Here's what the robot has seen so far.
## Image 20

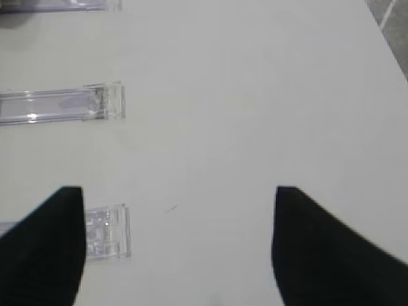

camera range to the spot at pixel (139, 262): 32.1 centimeters
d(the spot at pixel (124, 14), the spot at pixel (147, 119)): 14.3 centimeters
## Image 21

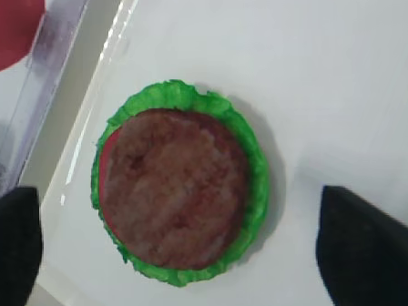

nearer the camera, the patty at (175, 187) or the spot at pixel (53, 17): the patty at (175, 187)
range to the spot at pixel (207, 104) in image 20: 40.5 centimeters
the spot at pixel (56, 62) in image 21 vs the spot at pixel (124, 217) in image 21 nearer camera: the spot at pixel (124, 217) in image 21
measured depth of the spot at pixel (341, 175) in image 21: 25.5 centimeters
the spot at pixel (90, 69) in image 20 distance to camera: 41.9 centimeters
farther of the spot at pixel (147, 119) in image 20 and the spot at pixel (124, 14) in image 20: the spot at pixel (124, 14) in image 20
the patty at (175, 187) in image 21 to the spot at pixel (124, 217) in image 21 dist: 3.8 centimeters
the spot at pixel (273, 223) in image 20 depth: 34.6 centimeters
